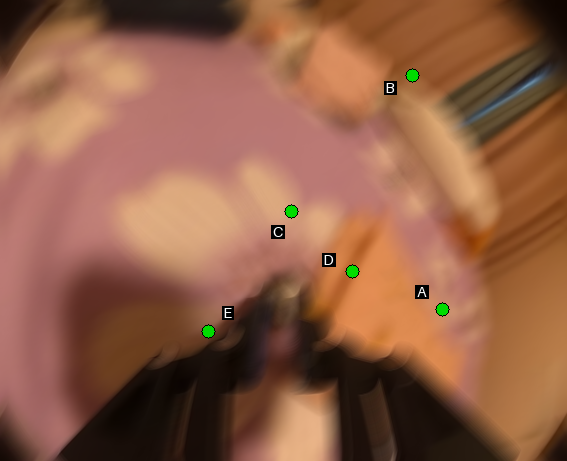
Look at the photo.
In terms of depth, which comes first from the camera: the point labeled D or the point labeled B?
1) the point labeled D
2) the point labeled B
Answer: 1
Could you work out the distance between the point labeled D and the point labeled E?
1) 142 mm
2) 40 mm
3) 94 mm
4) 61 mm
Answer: 1
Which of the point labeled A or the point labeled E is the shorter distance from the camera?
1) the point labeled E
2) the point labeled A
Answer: 1
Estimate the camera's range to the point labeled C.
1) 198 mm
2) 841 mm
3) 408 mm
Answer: 1
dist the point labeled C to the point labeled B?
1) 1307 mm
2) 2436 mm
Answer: 1
